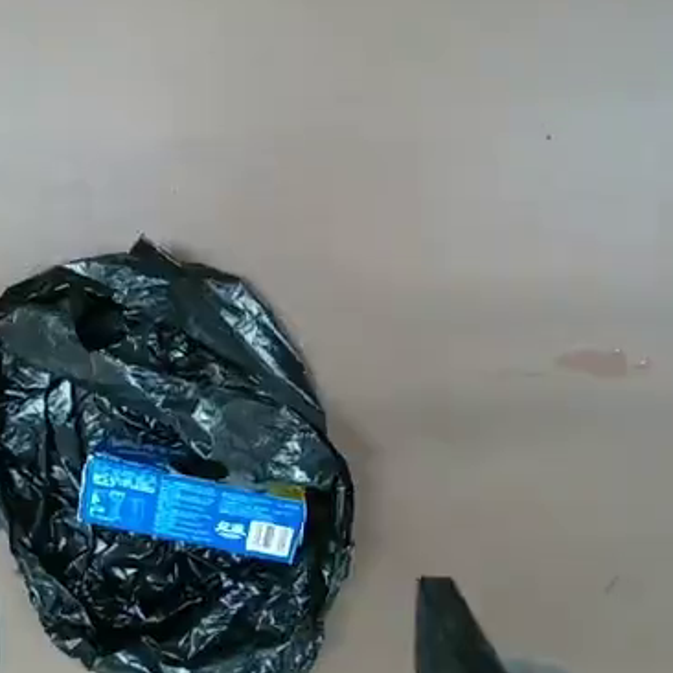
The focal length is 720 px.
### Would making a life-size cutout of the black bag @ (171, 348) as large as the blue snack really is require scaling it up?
no

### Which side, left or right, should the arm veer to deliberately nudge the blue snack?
left

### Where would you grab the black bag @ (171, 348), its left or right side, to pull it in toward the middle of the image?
right

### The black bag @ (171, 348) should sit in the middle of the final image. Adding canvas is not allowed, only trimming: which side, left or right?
right

